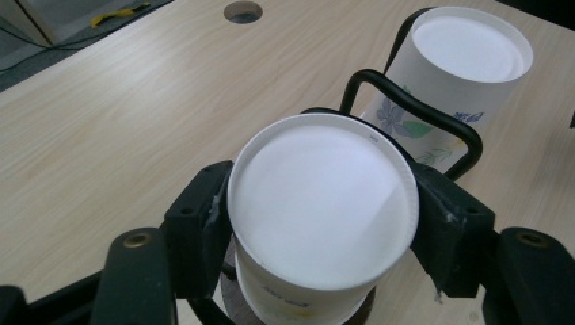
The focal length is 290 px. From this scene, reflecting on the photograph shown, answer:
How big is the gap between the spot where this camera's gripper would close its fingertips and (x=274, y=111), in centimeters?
18.6

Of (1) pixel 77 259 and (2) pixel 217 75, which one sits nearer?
(1) pixel 77 259

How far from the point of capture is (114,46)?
13.03 inches

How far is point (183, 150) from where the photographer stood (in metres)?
0.26

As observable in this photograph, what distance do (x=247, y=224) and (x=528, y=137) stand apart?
0.32 metres

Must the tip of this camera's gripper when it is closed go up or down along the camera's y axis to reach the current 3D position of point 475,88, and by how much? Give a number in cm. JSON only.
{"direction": "up", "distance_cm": 3.7}

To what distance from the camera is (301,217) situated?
0.08 meters

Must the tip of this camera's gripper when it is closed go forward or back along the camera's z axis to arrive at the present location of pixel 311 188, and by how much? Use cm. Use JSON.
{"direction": "back", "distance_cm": 2.9}

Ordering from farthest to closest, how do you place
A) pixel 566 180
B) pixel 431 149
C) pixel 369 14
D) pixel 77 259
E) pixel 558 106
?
pixel 369 14 → pixel 558 106 → pixel 566 180 → pixel 77 259 → pixel 431 149

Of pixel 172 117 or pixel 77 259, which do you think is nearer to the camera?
pixel 77 259

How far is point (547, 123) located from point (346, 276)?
1.115 feet

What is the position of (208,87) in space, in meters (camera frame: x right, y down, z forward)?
(-0.081, -0.077, 0.303)

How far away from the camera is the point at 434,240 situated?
0.08 m

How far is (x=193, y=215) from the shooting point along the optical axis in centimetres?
6.8

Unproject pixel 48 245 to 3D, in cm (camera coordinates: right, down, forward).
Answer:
(-17.8, 6.3, 21.7)

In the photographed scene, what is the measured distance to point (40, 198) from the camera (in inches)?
9.30

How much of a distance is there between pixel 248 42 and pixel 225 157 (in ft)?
0.52

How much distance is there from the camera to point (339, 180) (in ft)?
0.28

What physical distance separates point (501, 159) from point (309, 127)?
259 millimetres

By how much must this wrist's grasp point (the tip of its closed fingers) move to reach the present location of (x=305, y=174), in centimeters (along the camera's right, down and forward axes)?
(-0.5, -0.3, -2.6)

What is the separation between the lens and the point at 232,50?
333 millimetres

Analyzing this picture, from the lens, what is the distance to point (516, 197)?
9.82 inches

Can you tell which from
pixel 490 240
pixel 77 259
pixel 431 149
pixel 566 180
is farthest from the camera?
pixel 566 180

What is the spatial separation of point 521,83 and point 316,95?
230mm

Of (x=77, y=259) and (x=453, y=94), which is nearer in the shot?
(x=453, y=94)

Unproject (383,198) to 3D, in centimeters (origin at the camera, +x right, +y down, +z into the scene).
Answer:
(2.7, 1.0, 8.3)
